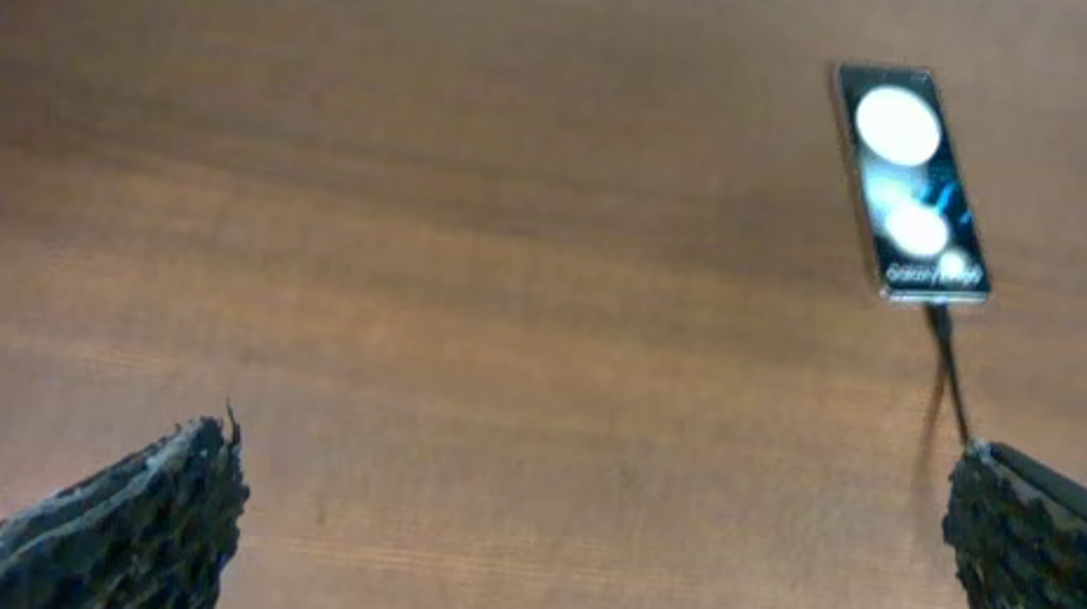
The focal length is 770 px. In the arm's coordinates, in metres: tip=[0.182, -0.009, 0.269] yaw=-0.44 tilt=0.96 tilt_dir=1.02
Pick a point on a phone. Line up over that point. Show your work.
Phone: pixel (916, 210)
Spot straight below the gripper: (508, 578)
Gap right in the picture ≈ 0.235 m
Gap up in the picture ≈ 0.206 m
Picture right, in the arm's axes = (cos(yaw), sin(yaw)) = (cos(-0.44), sin(-0.44)) = (0.905, -0.426)
Picture up, in the arm's axes = (-sin(yaw), cos(yaw)) = (0.426, 0.905)
Move = gap right × picture right + gap up × picture up = 0.235 × (0.905, -0.426) + 0.206 × (0.426, 0.905) = (0.300, 0.086) m
Target = tip + move = (0.182, -0.009) + (0.300, 0.086) = (0.482, 0.077) m
Distance to move = √(0.300² + 0.086²) = 0.312 m
Lined up to begin with (within 0.02 m)? 0.312 ≥ 0.02, so no
